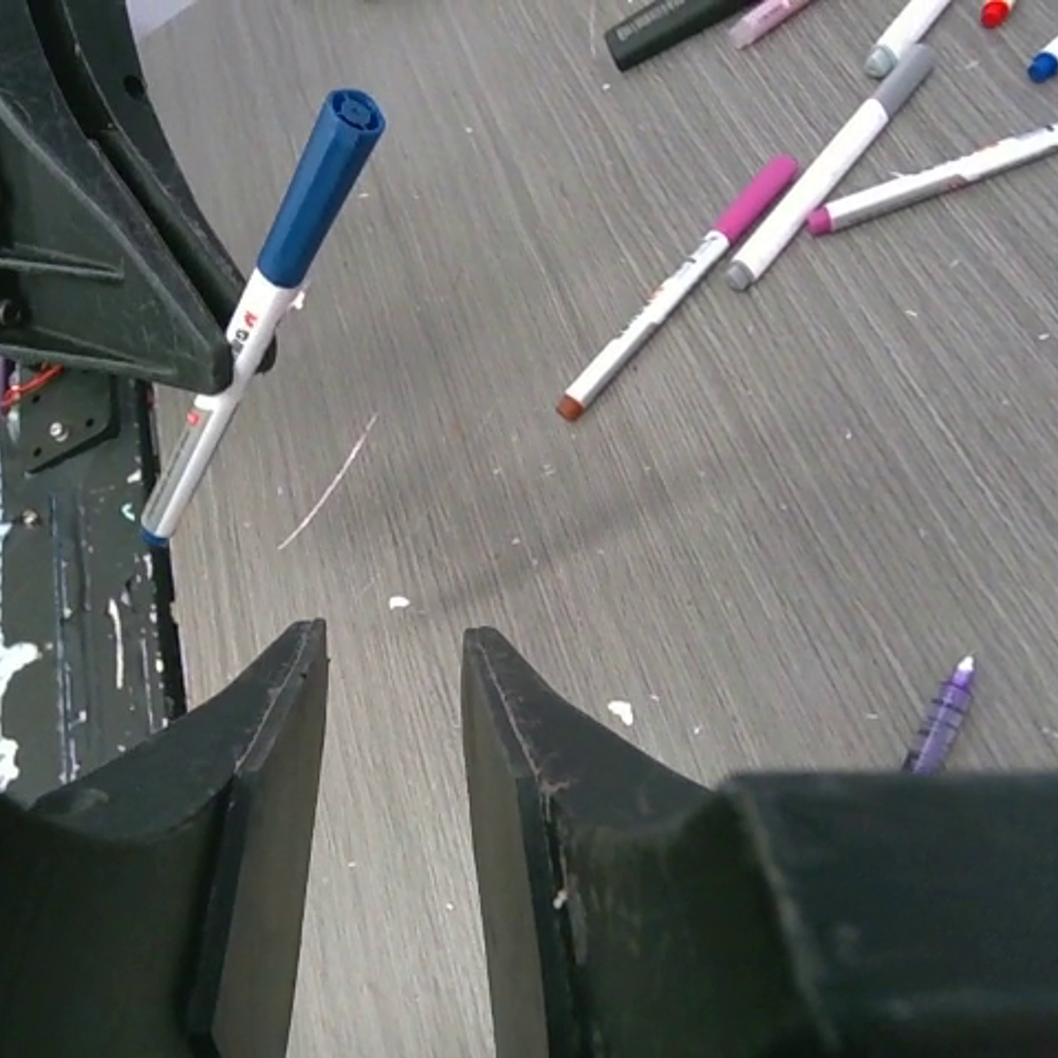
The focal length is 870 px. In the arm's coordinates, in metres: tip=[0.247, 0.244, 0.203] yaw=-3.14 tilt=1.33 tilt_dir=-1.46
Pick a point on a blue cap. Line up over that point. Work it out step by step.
Blue cap: at (351, 122)
Going straight down, the gripper lands at: (609, 795)
Offset right in the image ≈ 0.003 m
Offset up in the image ≈ 0.095 m
Image right, in the arm's axes = (cos(yaw), sin(yaw)) = (cos(-3.14), sin(-3.14)) = (-1.000, -0.002)
Image up, in the arm's axes = (-sin(yaw), cos(yaw)) = (0.002, -1.000)
Move = offset right × image right + offset up × image up = 0.003 × (-1.000, -0.002) + 0.095 × (0.002, -1.000) = (-0.003, -0.095) m
New position = tip + move = (0.247, 0.244) + (-0.003, -0.095) = (0.244, 0.149) m
Length of the move = √((-0.003)² + (-0.095)²) = 0.095 m
Lined up before the move (within 0.02 m)? 0.095 ≥ 0.02, so no
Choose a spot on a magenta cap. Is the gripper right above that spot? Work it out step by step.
Magenta cap: at (772, 181)
Going straight down, the gripper lands at: (609, 795)
Offset right in the image ≈ 0.095 m
Offset up in the image ≈ 0.239 m
Image right, in the arm's axes = (cos(yaw), sin(yaw)) = (cos(-3.14), sin(-3.14)) = (-1.000, -0.002)
Image up, in the arm's axes = (-sin(yaw), cos(yaw)) = (0.002, -1.000)
Move = offset right × image right + offset up × image up = 0.095 × (-1.000, -0.002) + 0.239 × (0.002, -1.000) = (-0.095, -0.239) m
New position = tip + move = (0.247, 0.244) + (-0.095, -0.239) = (0.152, 0.005) m
Length of the move = √((-0.095)² + (-0.239)²) = 0.257 m
Lined up (within 0.02 m)? 0.257 ≥ 0.02, so no
